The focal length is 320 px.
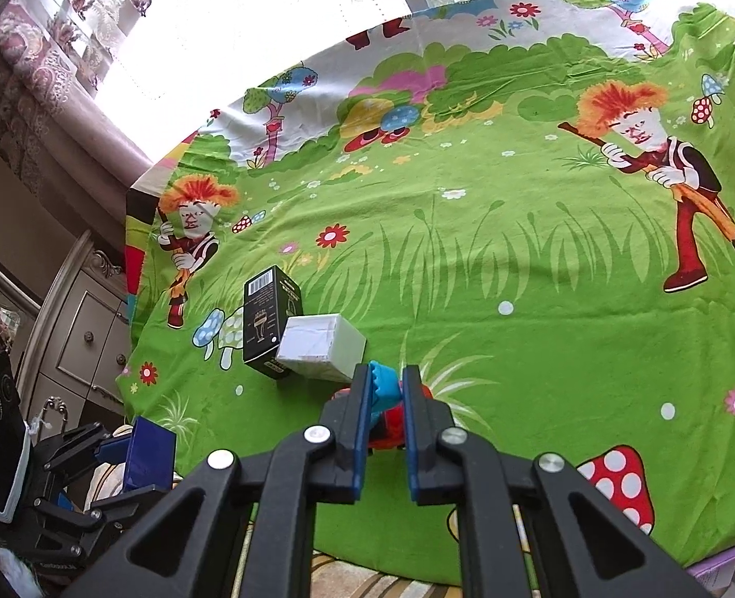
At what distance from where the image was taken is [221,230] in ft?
1.463

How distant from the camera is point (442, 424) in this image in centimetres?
8.5

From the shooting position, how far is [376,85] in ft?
1.300

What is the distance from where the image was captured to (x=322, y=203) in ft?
1.189

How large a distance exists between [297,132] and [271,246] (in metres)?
0.227

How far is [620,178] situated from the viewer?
188 millimetres

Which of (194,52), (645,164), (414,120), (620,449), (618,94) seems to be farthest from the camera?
(194,52)

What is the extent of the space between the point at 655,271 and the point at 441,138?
271 mm

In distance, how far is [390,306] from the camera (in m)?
0.235

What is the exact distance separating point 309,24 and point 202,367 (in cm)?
56.7

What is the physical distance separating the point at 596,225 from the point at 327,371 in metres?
0.215

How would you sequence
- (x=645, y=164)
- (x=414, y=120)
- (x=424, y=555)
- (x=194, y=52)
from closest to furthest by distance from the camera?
(x=424, y=555) → (x=645, y=164) → (x=414, y=120) → (x=194, y=52)

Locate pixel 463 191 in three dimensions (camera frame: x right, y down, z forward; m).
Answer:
(0.085, -0.096, 0.263)

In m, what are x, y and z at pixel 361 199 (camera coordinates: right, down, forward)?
(-0.007, -0.105, 0.326)

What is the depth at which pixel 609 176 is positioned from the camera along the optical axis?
194 mm

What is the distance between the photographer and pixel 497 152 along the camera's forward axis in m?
0.270

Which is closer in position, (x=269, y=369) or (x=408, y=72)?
(x=269, y=369)

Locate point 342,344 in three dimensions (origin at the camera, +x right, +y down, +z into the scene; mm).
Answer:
(-16, 29, 201)

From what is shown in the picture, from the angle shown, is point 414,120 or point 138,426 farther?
point 414,120

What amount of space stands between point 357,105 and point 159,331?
1.358 feet

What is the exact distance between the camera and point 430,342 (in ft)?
0.667

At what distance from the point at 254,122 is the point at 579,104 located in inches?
19.96

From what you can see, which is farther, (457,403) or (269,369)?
(269,369)
